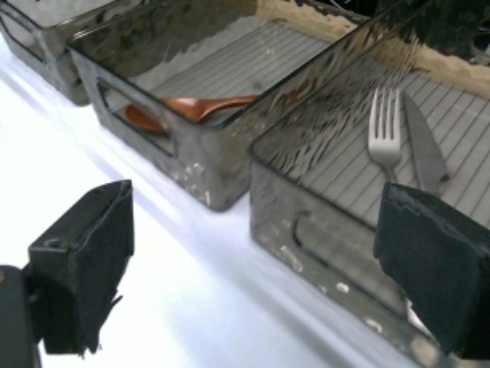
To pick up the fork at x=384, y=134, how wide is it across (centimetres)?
2.4 cm.
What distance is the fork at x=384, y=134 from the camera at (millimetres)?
273 mm.
